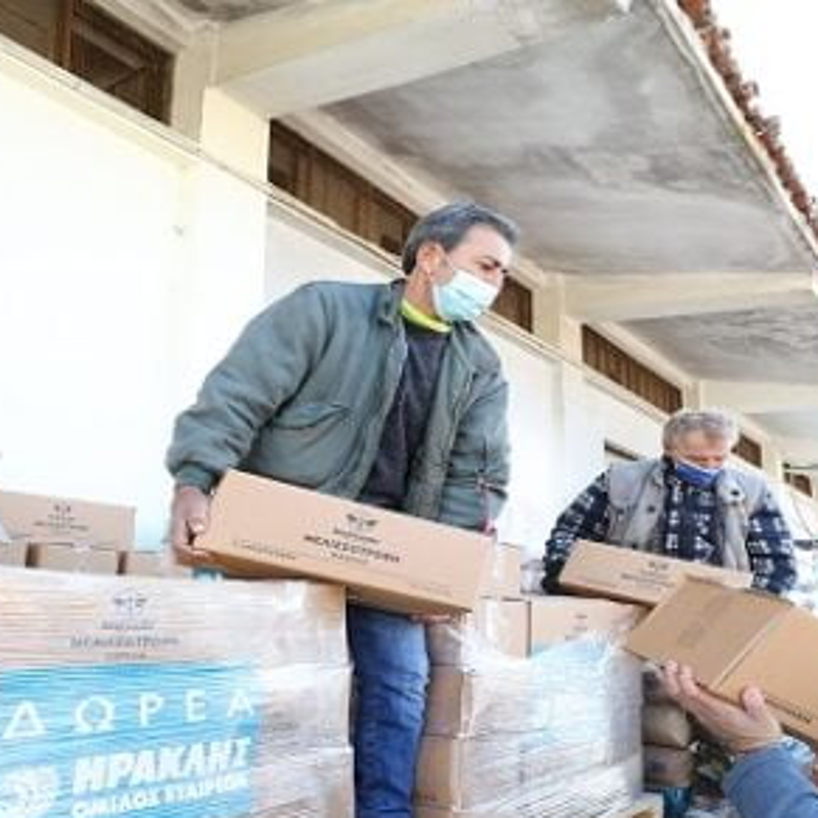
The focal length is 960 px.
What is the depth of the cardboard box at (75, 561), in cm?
293.3
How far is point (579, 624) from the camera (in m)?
2.750
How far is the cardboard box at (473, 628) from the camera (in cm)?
229.3
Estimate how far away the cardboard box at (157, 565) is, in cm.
329.5
